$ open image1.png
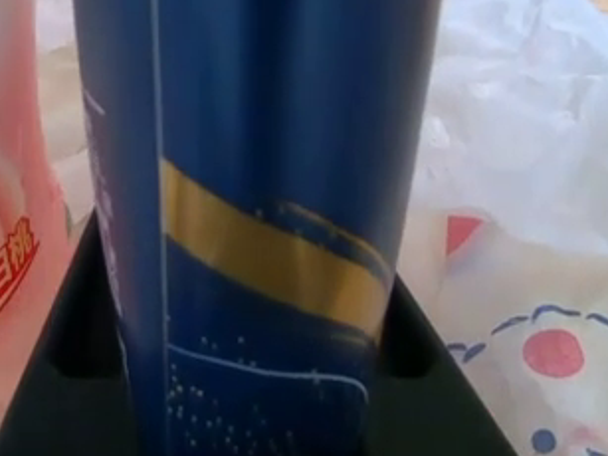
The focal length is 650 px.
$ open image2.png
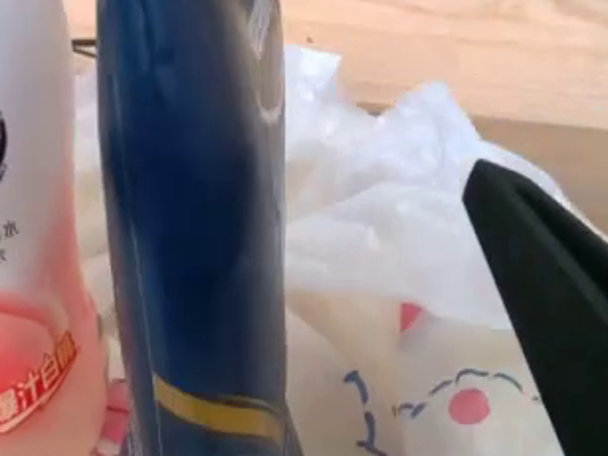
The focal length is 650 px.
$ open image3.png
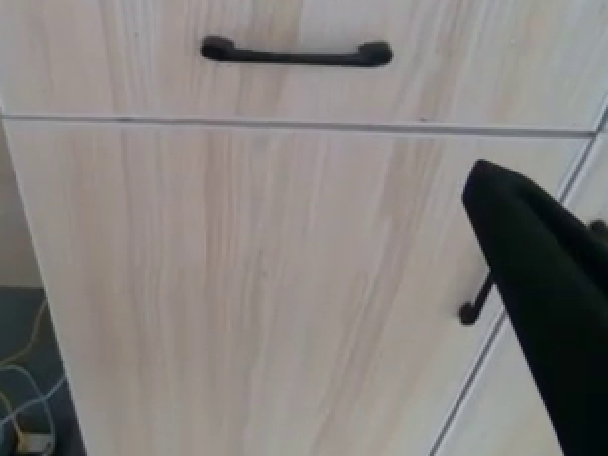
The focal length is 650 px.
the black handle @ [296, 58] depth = 423 mm.
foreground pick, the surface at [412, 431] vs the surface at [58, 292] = The surface at [58, 292].
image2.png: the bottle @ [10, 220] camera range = 120 mm.
